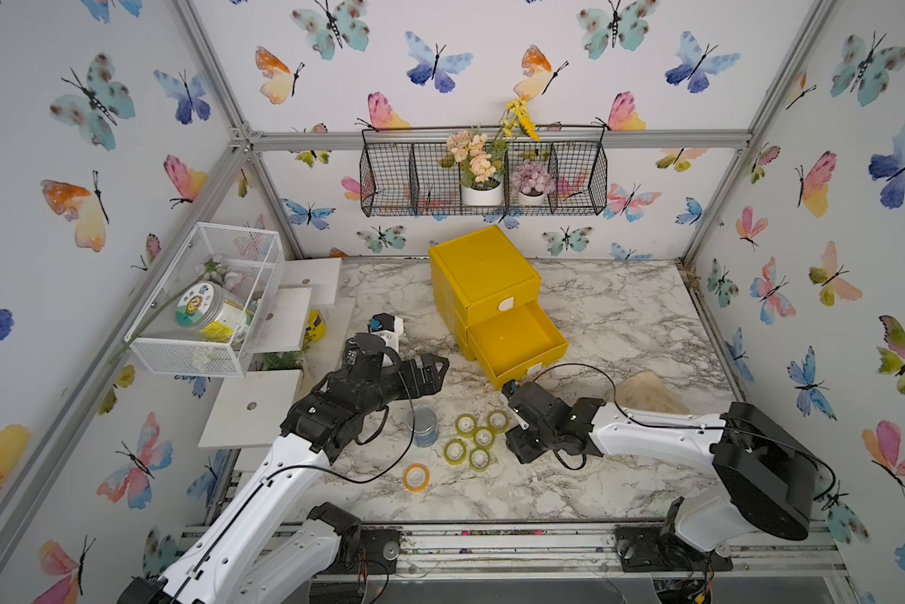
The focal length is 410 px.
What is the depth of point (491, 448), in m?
0.878
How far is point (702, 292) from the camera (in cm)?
121.8
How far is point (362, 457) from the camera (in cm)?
86.9
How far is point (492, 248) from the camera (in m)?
0.956
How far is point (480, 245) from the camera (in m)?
0.968
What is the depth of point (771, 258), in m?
0.921
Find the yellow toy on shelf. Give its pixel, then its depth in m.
(316, 328), 1.002 m
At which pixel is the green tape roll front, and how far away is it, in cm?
(479, 458), 86.4 cm
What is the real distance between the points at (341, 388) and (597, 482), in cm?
57.5
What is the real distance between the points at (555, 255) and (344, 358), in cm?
85.1
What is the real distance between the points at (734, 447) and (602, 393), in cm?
49.4
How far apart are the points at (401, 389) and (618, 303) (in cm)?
71.7
